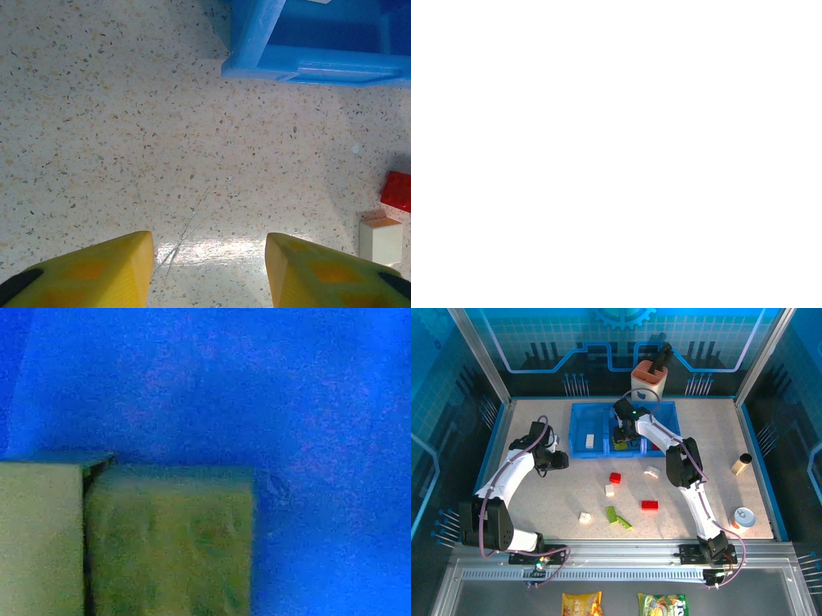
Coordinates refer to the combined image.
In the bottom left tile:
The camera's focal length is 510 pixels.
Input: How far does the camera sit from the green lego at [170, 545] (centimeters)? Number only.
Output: 8.9
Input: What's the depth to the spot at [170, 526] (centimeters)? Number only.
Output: 8.9
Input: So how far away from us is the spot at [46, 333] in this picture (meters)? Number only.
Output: 0.114
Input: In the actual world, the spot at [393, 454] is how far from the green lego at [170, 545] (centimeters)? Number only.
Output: 5.6
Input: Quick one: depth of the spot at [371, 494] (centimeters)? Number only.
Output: 11.5
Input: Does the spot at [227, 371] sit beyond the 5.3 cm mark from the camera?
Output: yes
